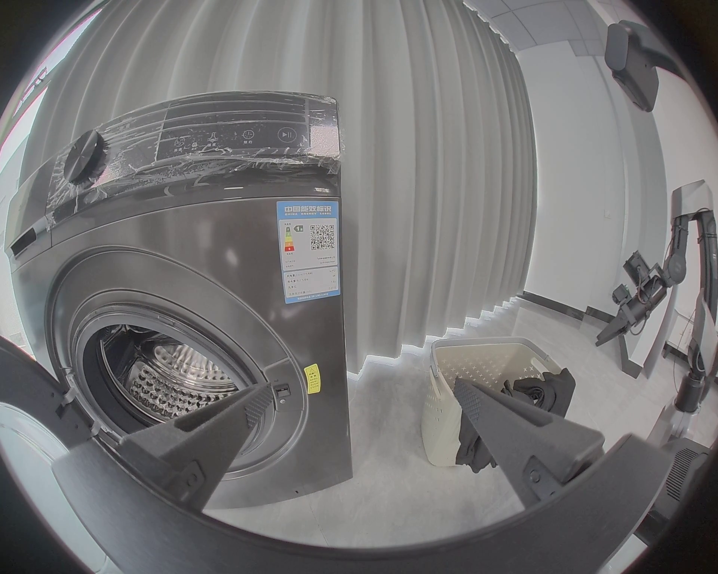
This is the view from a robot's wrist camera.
Estimate depth: point 525,377. Measure in cm. Leave out the unit.
Answer:
49.4
How far does the camera sit from the basket at 485,367, in cm? Leave out the unit.
Answer:
58.0
Point 371,267 — depth, in cm? Leave out the unit.
Answer:
84.0
Kindly provide the distance between point 525,377 and the basket at 485,367. Measure in cm. Leave out the unit.
Answer:
14.9
